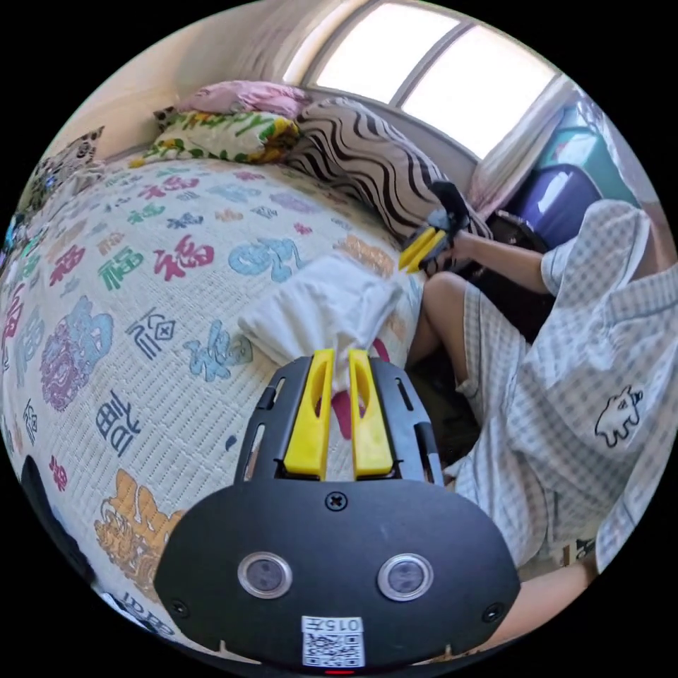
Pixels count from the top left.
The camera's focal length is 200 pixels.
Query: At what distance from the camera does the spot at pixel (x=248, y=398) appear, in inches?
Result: ~10.2 in
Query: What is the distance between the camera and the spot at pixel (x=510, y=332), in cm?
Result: ~43.3 cm
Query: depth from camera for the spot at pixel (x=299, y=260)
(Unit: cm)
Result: ~43.9 cm
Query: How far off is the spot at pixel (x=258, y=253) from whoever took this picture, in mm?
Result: ~400 mm
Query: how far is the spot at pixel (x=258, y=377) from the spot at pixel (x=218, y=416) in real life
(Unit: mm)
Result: ~82 mm
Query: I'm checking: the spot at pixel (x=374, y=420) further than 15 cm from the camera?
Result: no
